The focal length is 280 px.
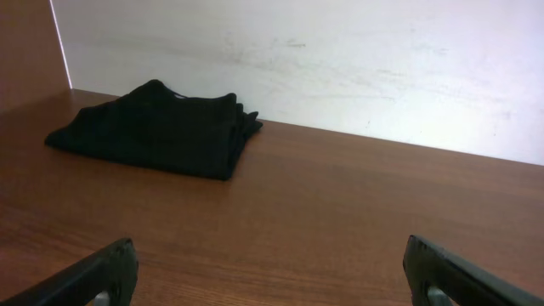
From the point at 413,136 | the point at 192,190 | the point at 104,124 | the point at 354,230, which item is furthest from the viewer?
the point at 413,136

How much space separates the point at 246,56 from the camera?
57.1 cm

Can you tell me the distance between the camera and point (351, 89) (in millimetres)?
575

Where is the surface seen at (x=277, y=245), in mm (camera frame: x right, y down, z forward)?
(5, 106, 321)

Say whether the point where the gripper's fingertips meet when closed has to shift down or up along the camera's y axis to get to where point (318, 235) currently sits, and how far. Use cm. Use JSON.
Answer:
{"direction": "down", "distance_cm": 6.8}

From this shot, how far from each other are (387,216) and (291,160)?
7.18 inches

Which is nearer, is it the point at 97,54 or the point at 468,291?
the point at 468,291

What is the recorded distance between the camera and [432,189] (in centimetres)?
46.2

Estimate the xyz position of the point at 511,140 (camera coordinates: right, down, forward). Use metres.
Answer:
(0.507, -0.028, 0.582)

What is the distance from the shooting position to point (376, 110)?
59.0cm

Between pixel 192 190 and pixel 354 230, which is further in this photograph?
pixel 192 190

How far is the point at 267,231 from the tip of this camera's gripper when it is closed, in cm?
25.1

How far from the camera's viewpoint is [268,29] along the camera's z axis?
1.771ft

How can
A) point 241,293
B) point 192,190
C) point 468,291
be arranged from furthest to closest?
point 192,190
point 241,293
point 468,291

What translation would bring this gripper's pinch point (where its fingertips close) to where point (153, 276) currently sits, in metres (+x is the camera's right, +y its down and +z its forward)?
(-0.116, 0.086, 0.172)

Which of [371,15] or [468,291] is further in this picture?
[371,15]

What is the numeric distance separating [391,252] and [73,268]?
1.106 ft

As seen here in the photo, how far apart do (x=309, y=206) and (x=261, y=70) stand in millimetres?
324

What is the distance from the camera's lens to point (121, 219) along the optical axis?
1.068ft

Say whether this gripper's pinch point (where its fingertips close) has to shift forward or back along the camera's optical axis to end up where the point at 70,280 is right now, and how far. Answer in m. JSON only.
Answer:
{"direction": "back", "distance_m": 0.030}

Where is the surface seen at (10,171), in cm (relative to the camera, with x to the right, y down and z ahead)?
(-36.4, 2.4, 37.8)

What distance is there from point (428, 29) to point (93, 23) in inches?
26.57

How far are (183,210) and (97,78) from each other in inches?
18.97

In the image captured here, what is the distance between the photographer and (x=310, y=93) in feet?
1.937

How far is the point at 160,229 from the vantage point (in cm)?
32.1

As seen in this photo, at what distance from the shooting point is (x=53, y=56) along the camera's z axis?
0.603 meters

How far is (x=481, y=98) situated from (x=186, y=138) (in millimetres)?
578
